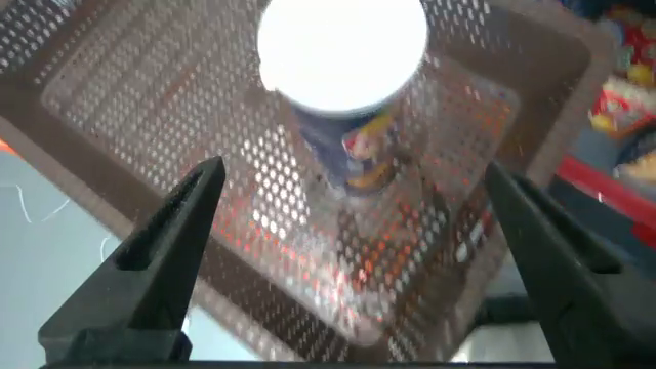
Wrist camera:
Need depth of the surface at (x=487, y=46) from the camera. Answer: It's about 326 mm away.
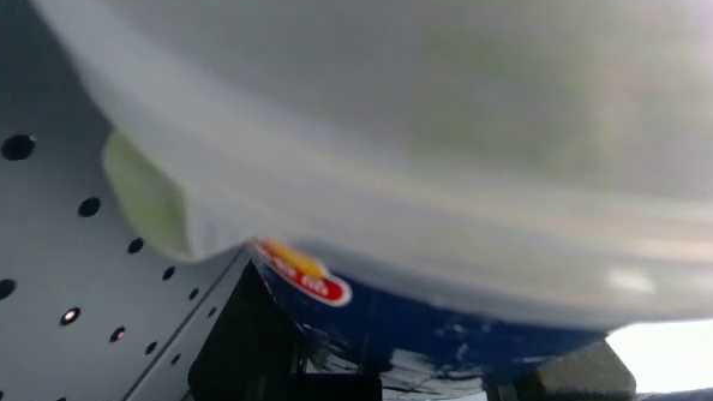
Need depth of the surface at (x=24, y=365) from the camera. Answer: It's about 101 mm away.
